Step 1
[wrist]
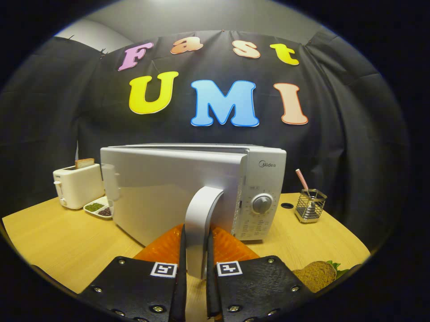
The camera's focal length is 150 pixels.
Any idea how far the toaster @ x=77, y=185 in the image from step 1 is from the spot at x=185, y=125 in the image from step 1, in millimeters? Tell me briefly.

~608 millimeters

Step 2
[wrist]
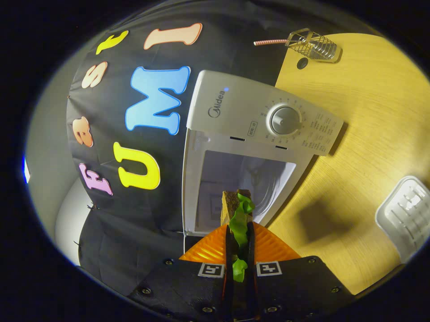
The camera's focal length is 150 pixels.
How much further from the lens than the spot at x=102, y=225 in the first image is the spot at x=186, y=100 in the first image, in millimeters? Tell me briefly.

Roughly 437 millimeters.

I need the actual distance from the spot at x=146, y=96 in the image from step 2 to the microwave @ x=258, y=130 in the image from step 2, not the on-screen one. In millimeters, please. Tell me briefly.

640 millimeters or so.

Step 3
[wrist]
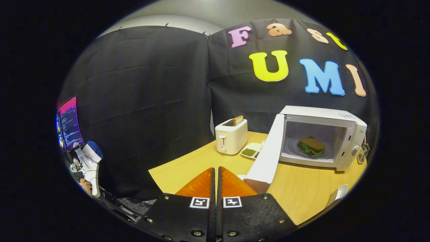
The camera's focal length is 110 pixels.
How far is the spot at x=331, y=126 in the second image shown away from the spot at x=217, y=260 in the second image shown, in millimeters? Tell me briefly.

Around 243 millimeters, point to point.

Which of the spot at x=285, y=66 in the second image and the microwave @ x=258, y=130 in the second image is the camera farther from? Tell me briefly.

Looks like the spot at x=285, y=66 in the second image.

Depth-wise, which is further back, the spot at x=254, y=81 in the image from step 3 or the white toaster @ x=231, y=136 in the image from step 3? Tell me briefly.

the spot at x=254, y=81 in the image from step 3

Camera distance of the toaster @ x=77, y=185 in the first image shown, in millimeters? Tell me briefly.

Around 348 millimeters.

